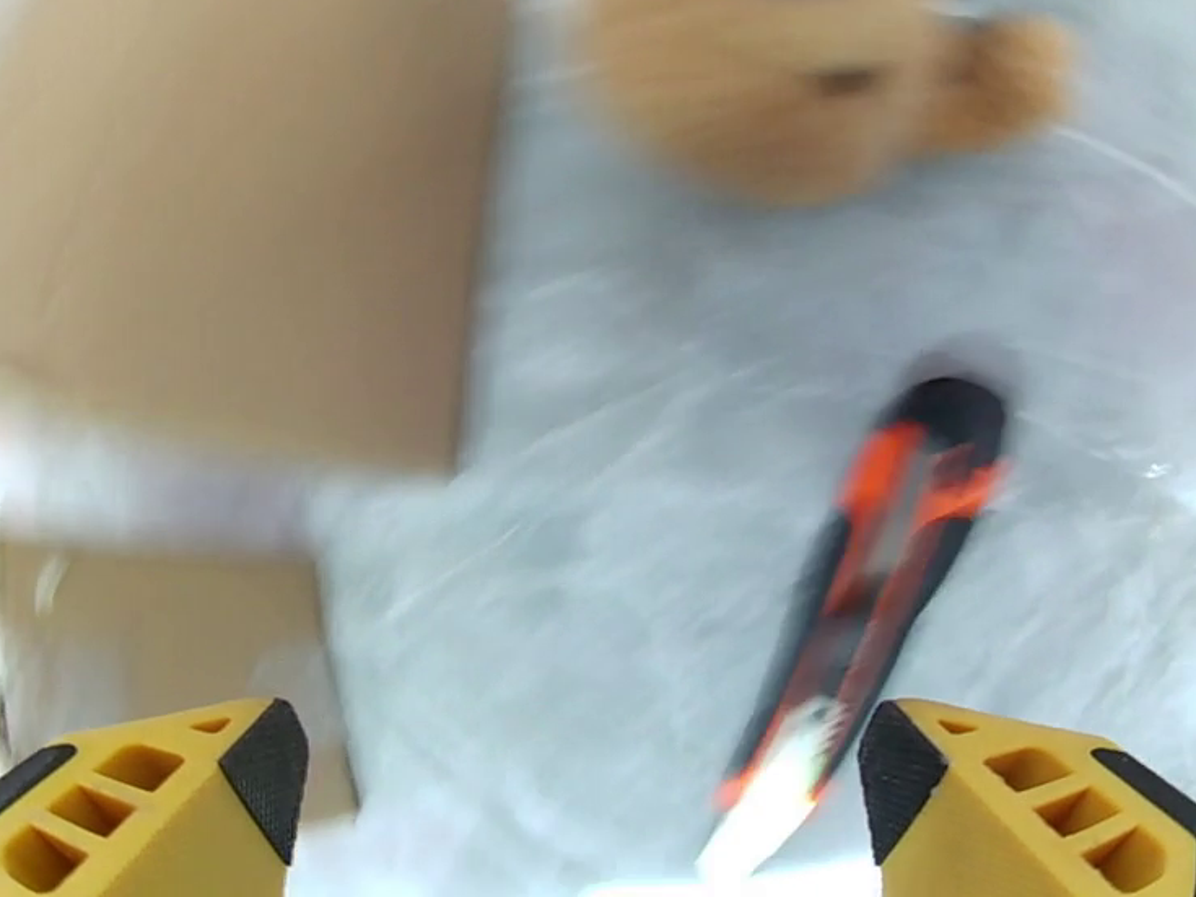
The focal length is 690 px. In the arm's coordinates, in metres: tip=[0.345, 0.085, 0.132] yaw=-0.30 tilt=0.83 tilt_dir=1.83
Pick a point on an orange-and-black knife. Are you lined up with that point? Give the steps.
Orange-and-black knife: at (868, 593)
Where the gripper would land if it went straight down: (789, 634)
Error right in the picture ≈ 0.025 m
Error up in the picture ≈ 0.013 m
Picture right, in the arm's axes = (cos(yaw), sin(yaw)) = (cos(-0.30), sin(-0.30)) = (0.955, -0.296)
Picture up, in the arm's axes = (-sin(yaw), cos(yaw)) = (0.296, 0.955)
Move = error right × picture right + error up × picture up = 0.025 × (0.955, -0.296) + 0.013 × (0.296, 0.955) = (0.028, 0.005) m
Goal = tip + move = (0.345, 0.085) + (0.028, 0.005) = (0.373, 0.090) m
Length of the move = √(0.028² + 0.005²) = 0.028 m
Lined up (within 0.02 m)? 0.028 ≥ 0.02, so no
